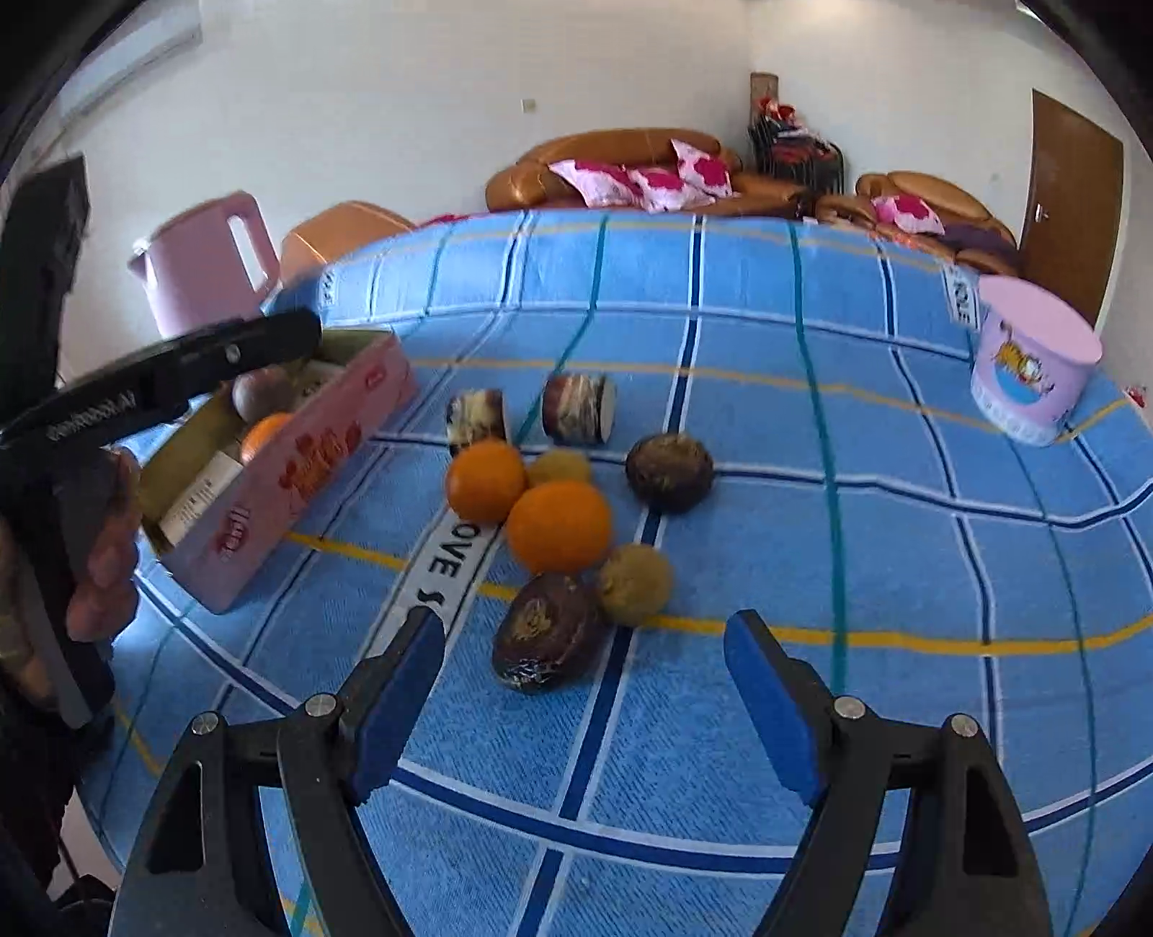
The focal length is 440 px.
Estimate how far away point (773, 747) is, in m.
0.07
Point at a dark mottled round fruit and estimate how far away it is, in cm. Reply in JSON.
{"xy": [666, 466], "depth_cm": 17.6}
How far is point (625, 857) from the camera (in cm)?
9.8
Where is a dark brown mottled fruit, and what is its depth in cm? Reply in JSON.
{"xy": [554, 625], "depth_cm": 13.0}
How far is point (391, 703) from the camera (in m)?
0.07
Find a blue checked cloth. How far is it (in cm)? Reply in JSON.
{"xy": [534, 814], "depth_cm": 11.0}
